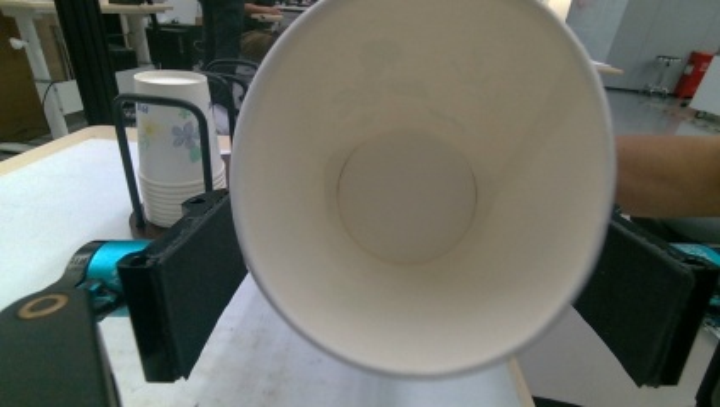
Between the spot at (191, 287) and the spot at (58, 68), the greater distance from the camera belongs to the spot at (58, 68).
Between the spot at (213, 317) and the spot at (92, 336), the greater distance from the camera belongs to the spot at (213, 317).
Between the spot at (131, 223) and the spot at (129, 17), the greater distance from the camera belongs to the spot at (129, 17).
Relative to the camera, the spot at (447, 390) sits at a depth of 21.8 centimeters.
